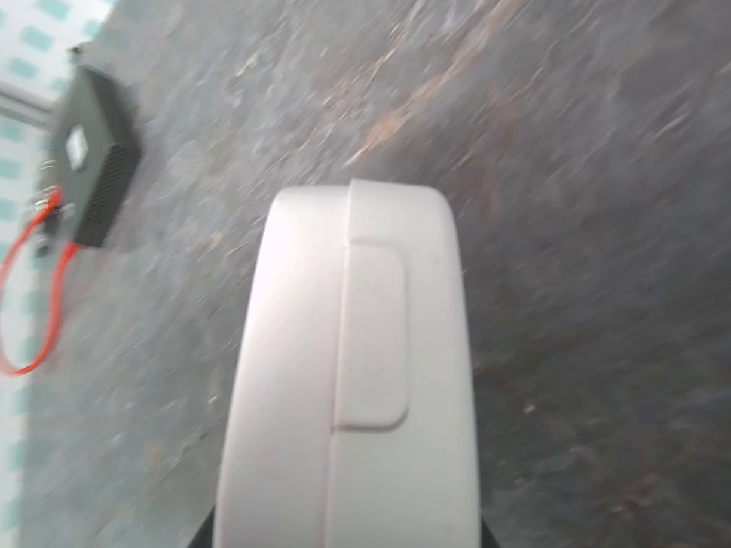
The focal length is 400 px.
Question: What depth does the camera see the surface at column 138, row 323 at? Give it in inches.
Answer: 11.2 inches

Question: please estimate depth for the surface at column 354, row 122
Give it in inches.
Answer: 7.3 inches

Question: What is the distance between the camera and the surface at column 420, row 77? Give it in inches.
Answer: 6.6 inches

